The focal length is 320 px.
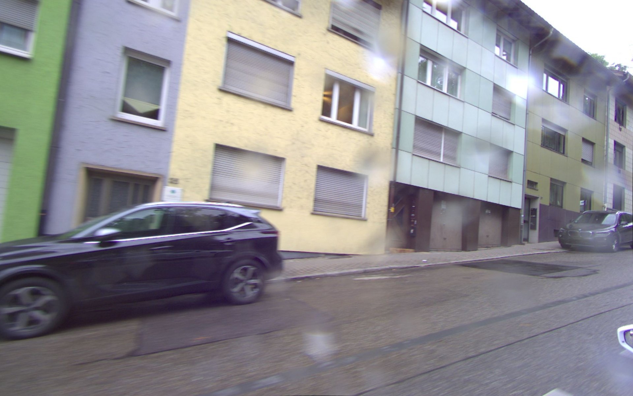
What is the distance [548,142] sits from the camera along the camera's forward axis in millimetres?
17542

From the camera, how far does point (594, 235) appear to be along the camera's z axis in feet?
42.6

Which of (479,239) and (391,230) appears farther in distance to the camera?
(479,239)

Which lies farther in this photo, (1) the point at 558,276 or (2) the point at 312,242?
(2) the point at 312,242

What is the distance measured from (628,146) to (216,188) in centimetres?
2799

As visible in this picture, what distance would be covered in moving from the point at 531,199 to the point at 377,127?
10.4 m

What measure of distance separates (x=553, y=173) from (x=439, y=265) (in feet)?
41.4

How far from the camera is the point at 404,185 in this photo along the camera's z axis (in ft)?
39.2

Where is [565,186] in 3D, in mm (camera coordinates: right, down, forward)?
(13408, -715, 17665)

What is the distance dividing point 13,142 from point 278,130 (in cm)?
559

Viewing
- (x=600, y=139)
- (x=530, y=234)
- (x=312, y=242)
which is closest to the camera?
(x=312, y=242)

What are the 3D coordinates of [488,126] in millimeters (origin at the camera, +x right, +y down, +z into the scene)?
(7313, -3072, 14018)

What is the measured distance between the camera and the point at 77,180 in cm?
677

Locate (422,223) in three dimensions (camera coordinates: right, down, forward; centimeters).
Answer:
(380, 83, 1196)

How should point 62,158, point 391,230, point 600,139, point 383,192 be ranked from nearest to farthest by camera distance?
1. point 62,158
2. point 383,192
3. point 391,230
4. point 600,139

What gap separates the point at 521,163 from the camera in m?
15.4

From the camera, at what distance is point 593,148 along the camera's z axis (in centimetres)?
1949

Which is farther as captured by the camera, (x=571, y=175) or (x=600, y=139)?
(x=600, y=139)

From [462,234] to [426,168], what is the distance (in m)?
3.35

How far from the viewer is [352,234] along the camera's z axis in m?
10.4

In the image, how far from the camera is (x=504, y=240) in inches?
583

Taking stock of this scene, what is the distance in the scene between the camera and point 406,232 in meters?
11.9

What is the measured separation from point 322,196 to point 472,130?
7.77 m
